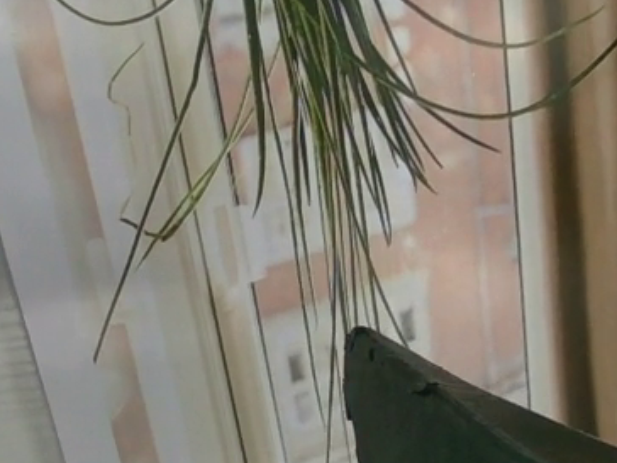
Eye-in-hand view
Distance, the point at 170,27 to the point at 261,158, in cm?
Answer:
Roughly 4.7 centimeters in a straight line.
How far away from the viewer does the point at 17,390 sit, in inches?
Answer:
Depth: 8.0 inches.
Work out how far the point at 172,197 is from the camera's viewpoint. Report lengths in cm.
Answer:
About 21.3 centimeters.
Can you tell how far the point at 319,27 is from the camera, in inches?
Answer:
Around 8.8 inches.
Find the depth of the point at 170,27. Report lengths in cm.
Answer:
20.4 centimeters, roughly.
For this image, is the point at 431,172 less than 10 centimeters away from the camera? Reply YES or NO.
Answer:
NO.
